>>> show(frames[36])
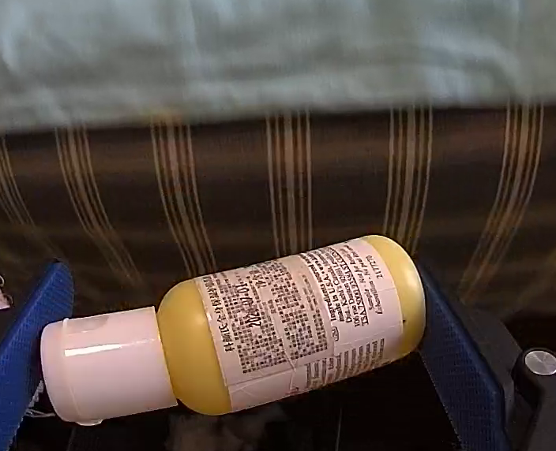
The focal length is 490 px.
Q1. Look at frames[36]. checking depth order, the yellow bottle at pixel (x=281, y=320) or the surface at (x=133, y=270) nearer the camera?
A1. the yellow bottle at pixel (x=281, y=320)

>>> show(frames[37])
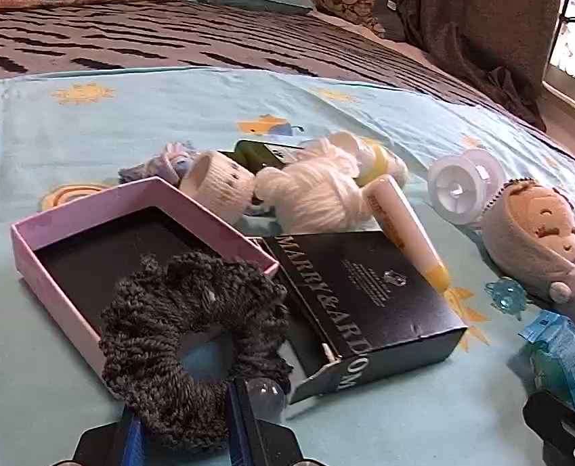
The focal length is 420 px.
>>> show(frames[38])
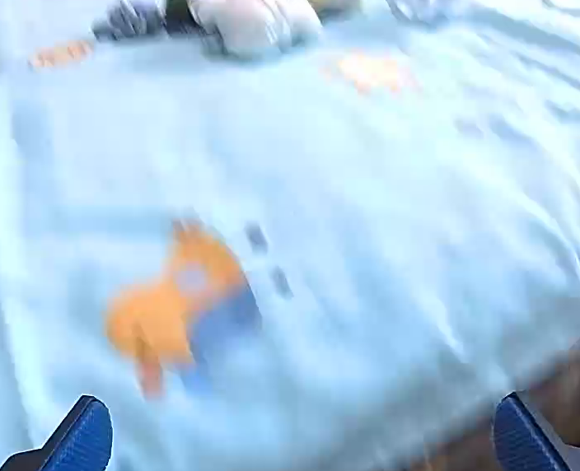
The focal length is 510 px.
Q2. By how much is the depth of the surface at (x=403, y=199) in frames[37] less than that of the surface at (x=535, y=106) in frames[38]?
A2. 5.4 cm

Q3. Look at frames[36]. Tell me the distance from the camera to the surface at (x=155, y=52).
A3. 14.7 cm

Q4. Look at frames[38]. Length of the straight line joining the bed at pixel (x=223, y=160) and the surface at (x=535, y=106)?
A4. 17.8 cm

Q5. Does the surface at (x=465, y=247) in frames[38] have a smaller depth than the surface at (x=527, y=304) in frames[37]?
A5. yes

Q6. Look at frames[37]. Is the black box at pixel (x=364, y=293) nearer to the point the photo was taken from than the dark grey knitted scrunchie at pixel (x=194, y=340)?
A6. no

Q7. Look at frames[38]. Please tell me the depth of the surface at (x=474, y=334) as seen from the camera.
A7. 16.1 cm

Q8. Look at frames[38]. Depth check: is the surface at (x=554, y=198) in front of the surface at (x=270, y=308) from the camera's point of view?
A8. no

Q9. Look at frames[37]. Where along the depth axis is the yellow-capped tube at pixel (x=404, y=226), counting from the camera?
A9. 19.9 cm

